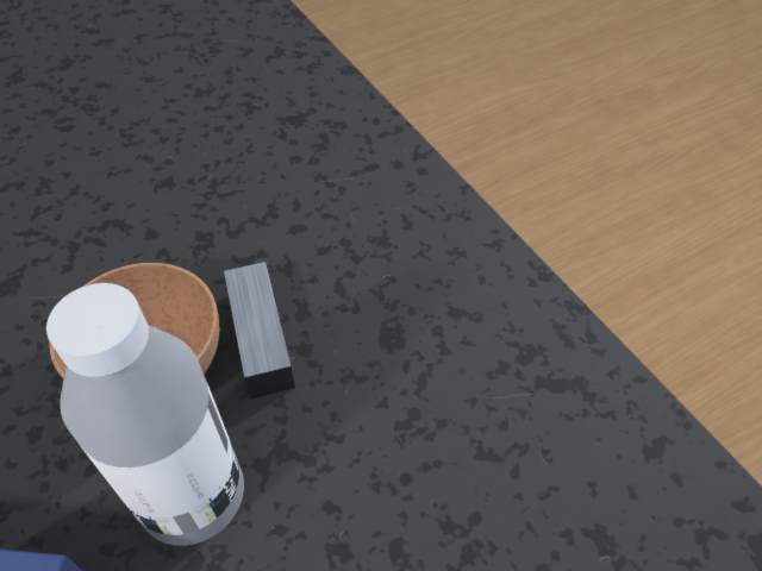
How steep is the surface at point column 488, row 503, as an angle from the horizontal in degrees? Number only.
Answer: 0
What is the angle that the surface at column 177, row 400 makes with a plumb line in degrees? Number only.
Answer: 25
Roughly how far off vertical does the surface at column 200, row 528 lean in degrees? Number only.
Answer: 1
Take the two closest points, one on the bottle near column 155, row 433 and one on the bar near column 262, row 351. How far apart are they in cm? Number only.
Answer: 3.1
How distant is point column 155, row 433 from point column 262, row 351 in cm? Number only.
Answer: 12.4
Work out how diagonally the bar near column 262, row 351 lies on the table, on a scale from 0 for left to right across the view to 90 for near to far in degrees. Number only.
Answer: 74
